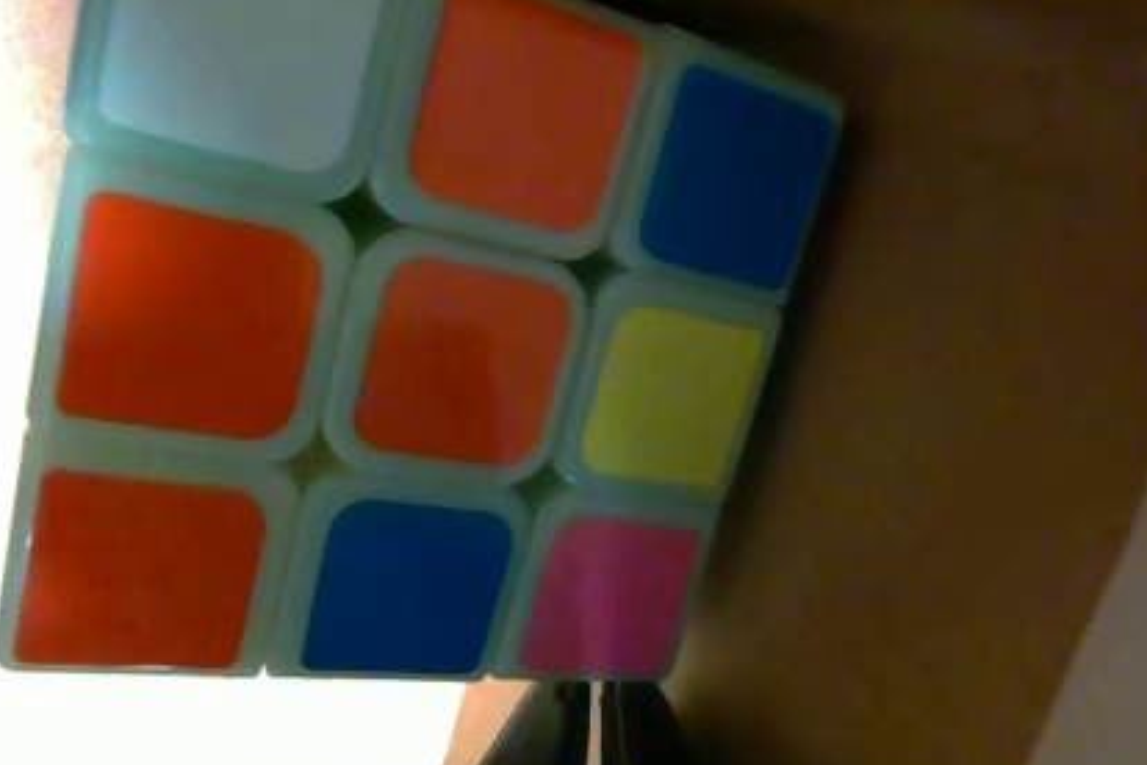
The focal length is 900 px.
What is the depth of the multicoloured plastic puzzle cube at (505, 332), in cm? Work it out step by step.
Actual span ~ 5.4 cm
Edges: (50, 272), (764, 367)
Apparent span = sqrt((764 - 50)**2 + (367 - 272)**2) = 720 px
Depth = focal length * actual span / apparent span = 900 * 5.4 / 720 = 6.8 cm
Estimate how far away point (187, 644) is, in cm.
6.7
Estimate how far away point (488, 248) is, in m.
0.066
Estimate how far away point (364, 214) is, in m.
0.063
